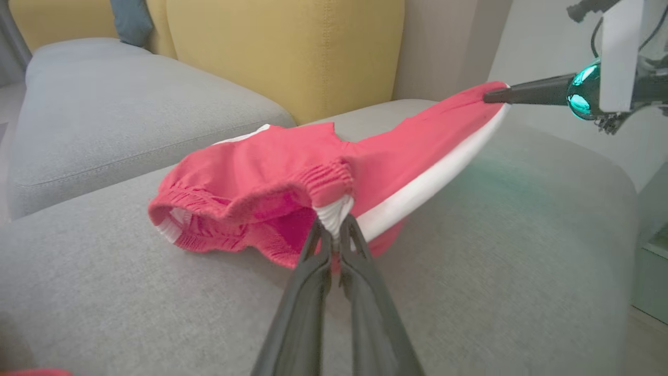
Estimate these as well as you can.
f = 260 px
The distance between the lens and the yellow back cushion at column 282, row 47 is 63.9 cm.
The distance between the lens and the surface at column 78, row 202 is 27.4 cm.
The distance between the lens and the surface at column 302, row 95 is 65.6 cm.
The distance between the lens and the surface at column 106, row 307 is 16.9 cm.
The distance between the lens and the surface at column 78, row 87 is 65.4 cm.
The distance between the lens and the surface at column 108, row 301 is 17.2 cm.
